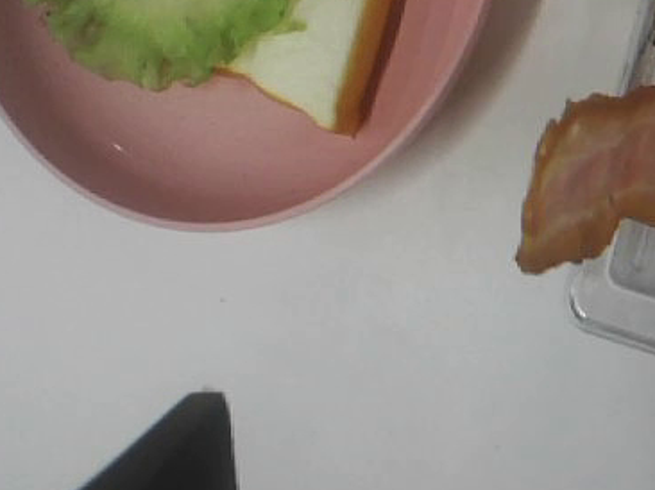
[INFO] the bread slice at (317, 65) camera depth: 29.4 centimetres
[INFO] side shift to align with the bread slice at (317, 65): 3.5 centimetres left
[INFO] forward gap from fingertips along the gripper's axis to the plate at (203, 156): 21.2 centimetres
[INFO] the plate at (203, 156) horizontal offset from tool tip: 8.0 centimetres left
